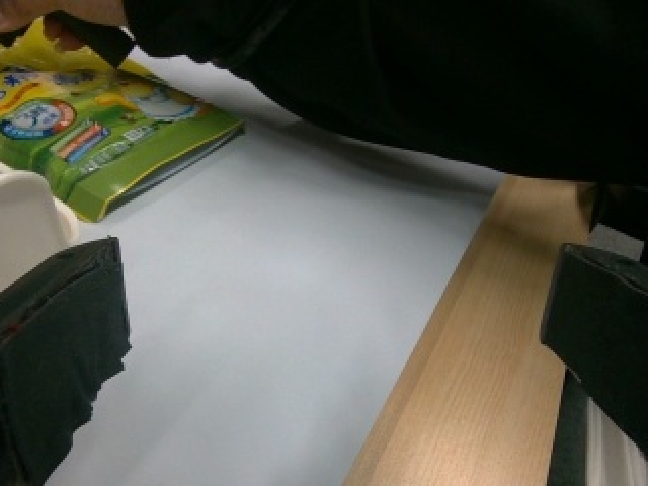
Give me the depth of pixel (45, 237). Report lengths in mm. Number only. 157
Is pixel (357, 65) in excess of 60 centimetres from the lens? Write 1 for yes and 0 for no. 0
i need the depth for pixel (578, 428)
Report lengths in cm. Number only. 23.2
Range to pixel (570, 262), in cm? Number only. 8.6
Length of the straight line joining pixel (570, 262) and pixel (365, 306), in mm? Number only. 144
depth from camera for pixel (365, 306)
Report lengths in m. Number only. 0.224
